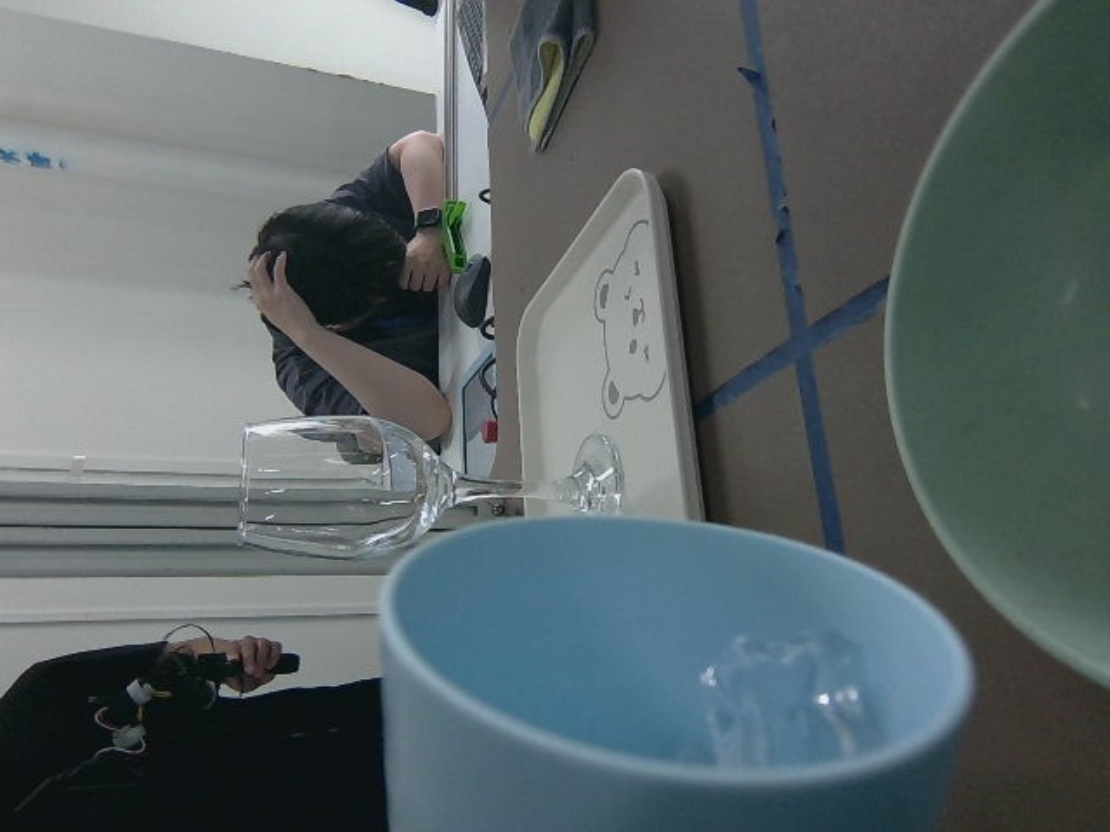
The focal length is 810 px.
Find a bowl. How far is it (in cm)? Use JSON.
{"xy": [999, 278], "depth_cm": 18.4}
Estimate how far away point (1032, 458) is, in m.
0.177
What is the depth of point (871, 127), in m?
0.279
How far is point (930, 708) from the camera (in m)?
0.128
